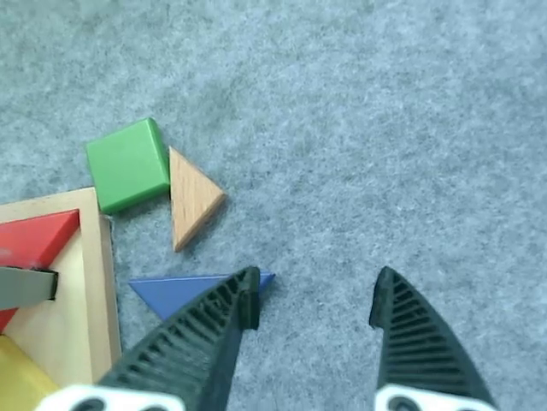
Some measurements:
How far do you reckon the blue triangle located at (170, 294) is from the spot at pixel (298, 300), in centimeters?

5.6cm

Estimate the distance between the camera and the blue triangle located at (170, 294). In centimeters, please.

16.8cm

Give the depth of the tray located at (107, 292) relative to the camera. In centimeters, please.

17.8cm

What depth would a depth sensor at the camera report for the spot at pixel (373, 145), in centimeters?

17.0cm

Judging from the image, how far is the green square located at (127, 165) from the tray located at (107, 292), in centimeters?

5.9cm

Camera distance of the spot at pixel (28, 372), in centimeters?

17.7cm

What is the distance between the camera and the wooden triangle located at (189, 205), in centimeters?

17.1cm

